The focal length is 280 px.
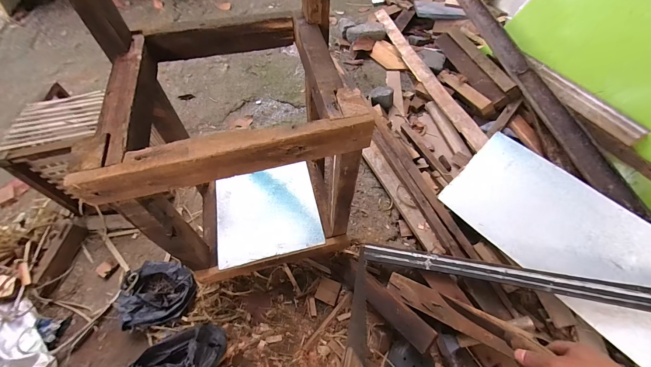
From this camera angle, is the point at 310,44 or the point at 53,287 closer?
the point at 310,44

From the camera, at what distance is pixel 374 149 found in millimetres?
1004

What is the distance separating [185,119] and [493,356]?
4.309 ft

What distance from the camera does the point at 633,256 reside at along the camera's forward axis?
2.214 feet

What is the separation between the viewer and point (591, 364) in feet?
0.990

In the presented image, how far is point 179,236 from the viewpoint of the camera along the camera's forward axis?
57.7cm

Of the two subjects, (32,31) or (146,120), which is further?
(32,31)

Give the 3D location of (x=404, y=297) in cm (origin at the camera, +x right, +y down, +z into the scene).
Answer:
(20.7, 29.8, 73.8)

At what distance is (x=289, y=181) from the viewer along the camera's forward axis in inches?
34.23

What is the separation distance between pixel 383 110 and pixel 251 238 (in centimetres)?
72.5

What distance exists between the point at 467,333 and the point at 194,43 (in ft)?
2.806

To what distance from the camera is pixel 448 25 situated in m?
1.318

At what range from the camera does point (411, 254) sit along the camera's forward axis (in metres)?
0.771

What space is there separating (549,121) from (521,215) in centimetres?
31.4

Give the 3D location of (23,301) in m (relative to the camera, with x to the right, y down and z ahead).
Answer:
(-0.830, 0.322, 0.773)

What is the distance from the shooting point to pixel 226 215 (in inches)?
32.04

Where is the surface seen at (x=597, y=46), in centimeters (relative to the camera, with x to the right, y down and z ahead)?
(86.4, -43.5, 89.6)

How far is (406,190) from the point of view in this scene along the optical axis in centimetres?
91.7

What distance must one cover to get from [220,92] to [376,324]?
1138 mm

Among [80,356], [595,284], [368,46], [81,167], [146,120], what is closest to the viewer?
[81,167]

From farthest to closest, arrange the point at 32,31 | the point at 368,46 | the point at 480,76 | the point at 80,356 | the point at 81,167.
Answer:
1. the point at 32,31
2. the point at 368,46
3. the point at 480,76
4. the point at 80,356
5. the point at 81,167

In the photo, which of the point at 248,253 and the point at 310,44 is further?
the point at 248,253

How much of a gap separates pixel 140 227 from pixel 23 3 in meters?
2.341
